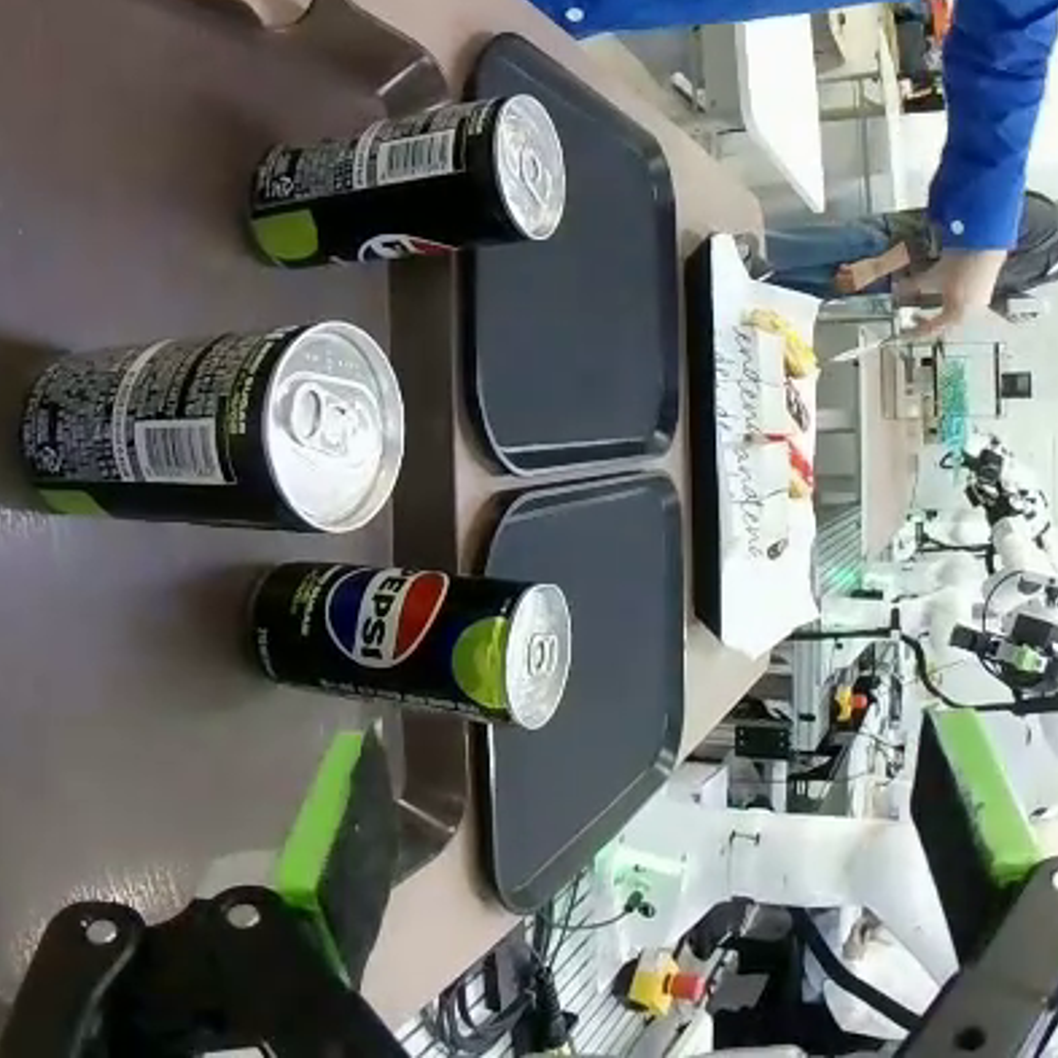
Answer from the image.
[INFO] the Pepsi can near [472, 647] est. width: 2 in
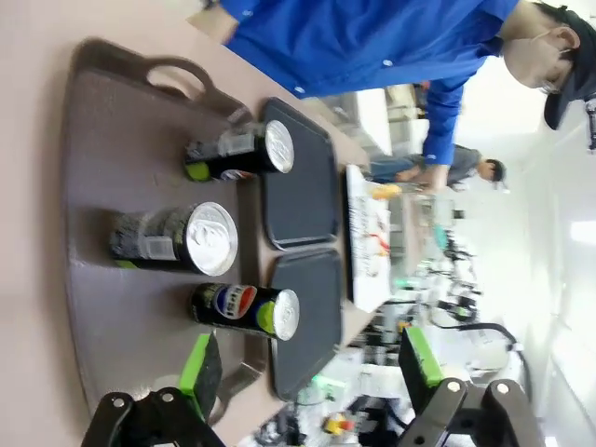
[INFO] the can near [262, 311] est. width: 2 in
